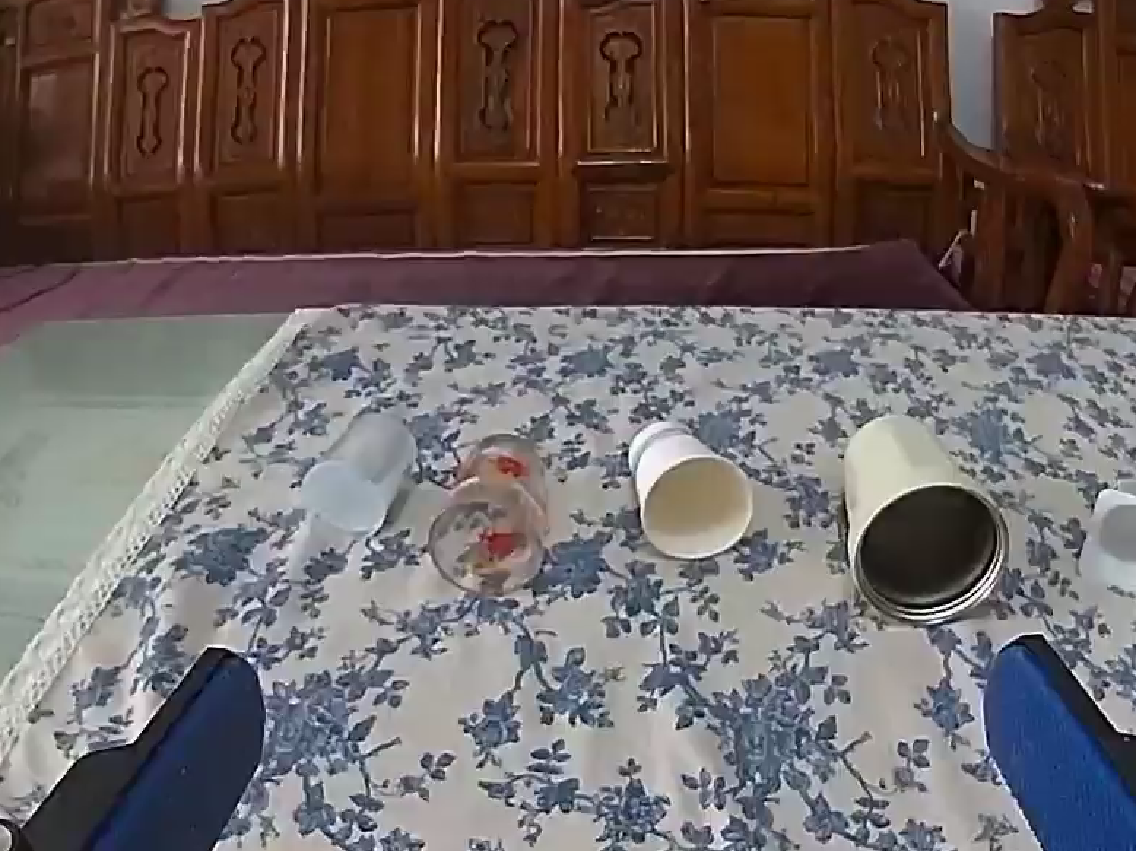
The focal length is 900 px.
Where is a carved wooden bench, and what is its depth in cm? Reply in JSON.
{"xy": [484, 108], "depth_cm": 152.9}
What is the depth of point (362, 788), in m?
0.38
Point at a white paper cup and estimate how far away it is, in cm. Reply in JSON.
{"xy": [691, 491], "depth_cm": 54.7}
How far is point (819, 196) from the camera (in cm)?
153.8
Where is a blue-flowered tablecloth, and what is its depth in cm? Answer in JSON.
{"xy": [630, 809], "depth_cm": 37.6}
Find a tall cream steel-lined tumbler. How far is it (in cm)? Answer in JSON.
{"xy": [922, 520], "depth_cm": 51.2}
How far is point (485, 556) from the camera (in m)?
0.55
